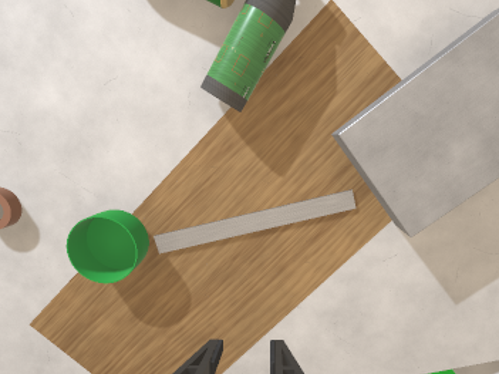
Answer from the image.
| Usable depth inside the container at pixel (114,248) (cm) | 4.0 |
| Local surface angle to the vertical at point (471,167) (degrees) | 90 |
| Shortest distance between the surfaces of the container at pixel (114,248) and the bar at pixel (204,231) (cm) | 0.8 |
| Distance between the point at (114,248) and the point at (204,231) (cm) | 11.8 |
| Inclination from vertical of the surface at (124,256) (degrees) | 90 |
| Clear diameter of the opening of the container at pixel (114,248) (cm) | 7.9 |
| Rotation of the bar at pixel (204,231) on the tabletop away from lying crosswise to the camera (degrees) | 14 |
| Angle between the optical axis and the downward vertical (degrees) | 10 |
